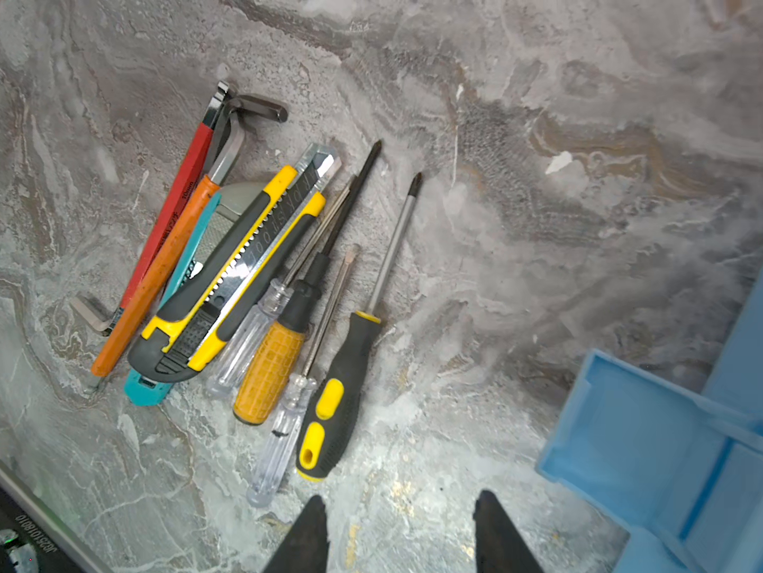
Prompt: I need to point straight at the yellow-black cutter located at (242,264). How much left/right, how much up/down?
Response: Left: 8.4 centimeters, then up: 1.9 centimeters

Prompt: Do I correct left or right to get aligned with the boxy light-blue handle located at (647,434)?
Response: Right

Prompt: What forward distance along the gripper's axis separates the fingertips from the yellow-black cutter located at (242,264)?
Response: Approx. 13.0 centimeters

Prompt: Measured only along the gripper's pointing direction, how far away from the fingertips is the boxy light-blue handle located at (647,434)?
Response: Approx. 2.8 centimeters

